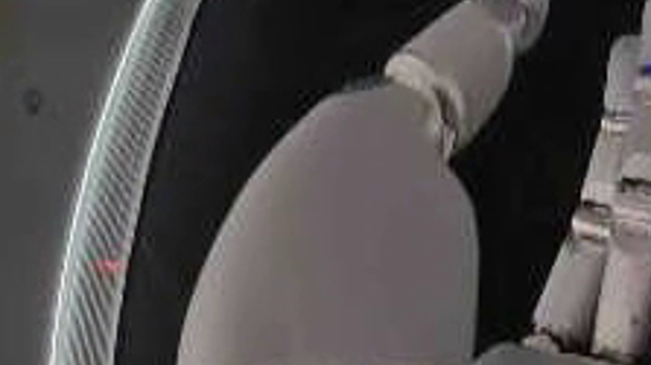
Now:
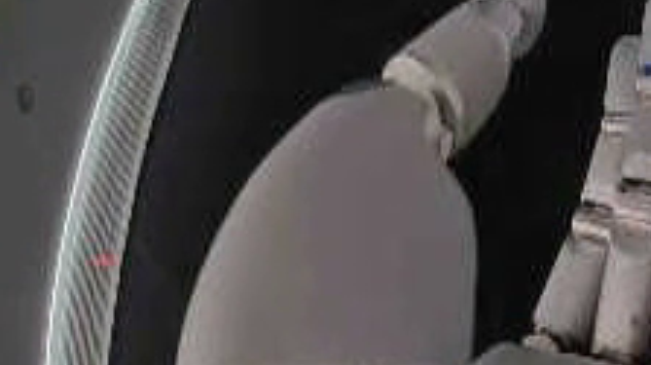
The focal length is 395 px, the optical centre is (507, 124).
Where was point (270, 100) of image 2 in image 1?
[277, 107]
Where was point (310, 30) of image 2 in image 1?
[318, 38]
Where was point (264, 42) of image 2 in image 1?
[271, 48]
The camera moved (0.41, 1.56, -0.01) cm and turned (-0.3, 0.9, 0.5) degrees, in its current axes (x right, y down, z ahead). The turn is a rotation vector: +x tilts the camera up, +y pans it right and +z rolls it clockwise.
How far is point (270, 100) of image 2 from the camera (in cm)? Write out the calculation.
In image 1: (277, 107)
Lens distortion: too large to triangulate
Estimated depth ≈ 98.8 cm
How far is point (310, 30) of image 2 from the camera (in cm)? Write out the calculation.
In image 1: (318, 38)
Lens distortion: too large to triangulate
Estimated depth ≈ 102.1 cm
